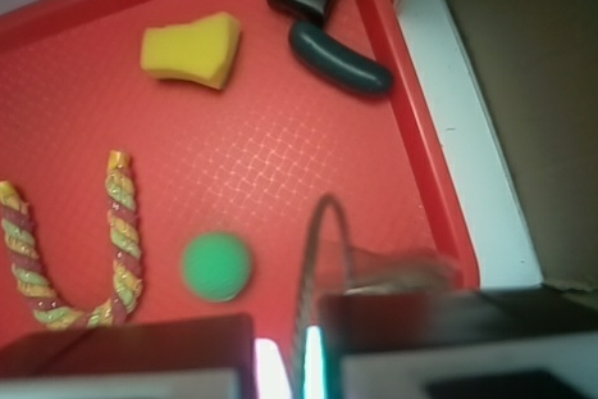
- Am I right that the green dimpled ball is wider than 2 cm?
- yep
- Give an estimate of the distance between the green dimpled ball at (215, 264) and the red tray at (24, 99). Report lengths in cm. Round it.
- roughly 16 cm
- So how far away from us is the green dimpled ball in this picture in cm? Round it.
- roughly 23 cm
